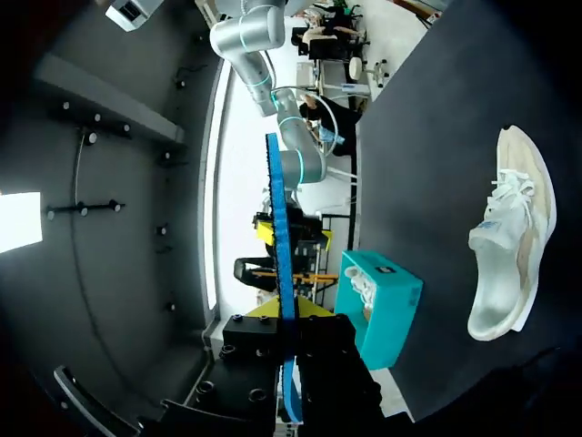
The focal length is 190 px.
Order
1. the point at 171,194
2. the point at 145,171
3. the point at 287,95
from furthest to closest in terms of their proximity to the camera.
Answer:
the point at 171,194, the point at 145,171, the point at 287,95

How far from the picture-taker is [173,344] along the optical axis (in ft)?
8.891

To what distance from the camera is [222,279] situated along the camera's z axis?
343.3 cm

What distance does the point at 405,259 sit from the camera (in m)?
0.495

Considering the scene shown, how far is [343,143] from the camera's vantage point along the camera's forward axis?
92.54 inches

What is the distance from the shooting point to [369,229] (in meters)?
0.803

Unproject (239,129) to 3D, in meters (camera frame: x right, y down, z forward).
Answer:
(-0.903, -1.696, 3.124)

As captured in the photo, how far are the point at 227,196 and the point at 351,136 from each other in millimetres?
2256

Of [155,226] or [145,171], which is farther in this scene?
[155,226]

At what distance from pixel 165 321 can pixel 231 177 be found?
9.635ft

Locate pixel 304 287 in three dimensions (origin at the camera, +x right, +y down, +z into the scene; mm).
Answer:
(234, 1009, 2915)

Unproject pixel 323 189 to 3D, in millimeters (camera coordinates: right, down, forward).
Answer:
(567, -557, 3152)

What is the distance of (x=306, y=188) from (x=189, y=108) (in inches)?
105.79

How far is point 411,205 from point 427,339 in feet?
1.216

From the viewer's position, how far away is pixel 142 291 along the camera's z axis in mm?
2147

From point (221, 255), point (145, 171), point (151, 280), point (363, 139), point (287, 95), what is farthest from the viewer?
point (221, 255)

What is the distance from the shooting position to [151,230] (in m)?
2.481

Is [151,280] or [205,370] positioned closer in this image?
[151,280]

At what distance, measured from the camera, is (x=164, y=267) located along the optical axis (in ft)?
9.158

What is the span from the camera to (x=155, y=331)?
7.488ft

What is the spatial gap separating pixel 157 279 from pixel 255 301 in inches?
72.82

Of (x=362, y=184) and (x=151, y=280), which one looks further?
(x=151, y=280)

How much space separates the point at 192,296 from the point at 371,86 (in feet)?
15.431
